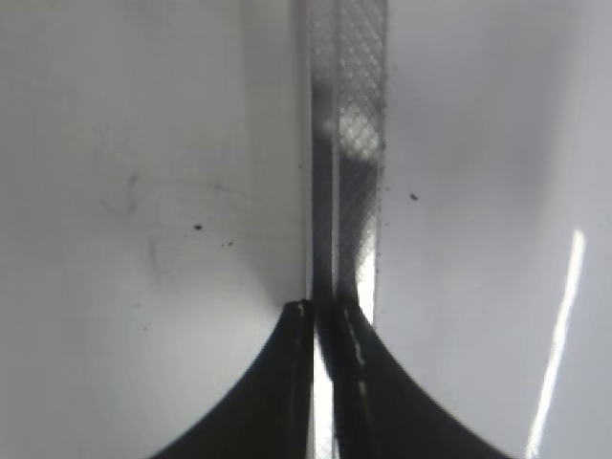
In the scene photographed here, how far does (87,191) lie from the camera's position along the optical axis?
0.374 ft

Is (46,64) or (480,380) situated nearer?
(46,64)

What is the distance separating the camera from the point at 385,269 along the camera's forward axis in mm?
127

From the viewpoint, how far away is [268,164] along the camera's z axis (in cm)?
11.5

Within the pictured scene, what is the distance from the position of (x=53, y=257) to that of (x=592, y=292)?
0.484ft

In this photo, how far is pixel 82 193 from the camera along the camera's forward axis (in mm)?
114

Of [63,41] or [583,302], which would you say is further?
[583,302]

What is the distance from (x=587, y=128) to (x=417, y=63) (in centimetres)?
4.8

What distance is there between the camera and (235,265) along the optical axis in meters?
0.125

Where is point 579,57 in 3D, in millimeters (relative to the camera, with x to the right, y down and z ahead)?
(65, -37, 113)

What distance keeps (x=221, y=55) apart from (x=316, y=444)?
113 millimetres

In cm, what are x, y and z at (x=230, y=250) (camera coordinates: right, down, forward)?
(-2.0, 1.0, 12.3)

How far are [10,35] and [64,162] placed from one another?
2.8 cm

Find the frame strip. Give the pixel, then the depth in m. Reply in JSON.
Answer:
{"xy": [349, 143], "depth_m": 0.113}

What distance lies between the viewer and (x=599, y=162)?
0.123 m

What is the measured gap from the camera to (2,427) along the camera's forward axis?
134mm

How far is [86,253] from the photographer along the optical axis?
0.386ft
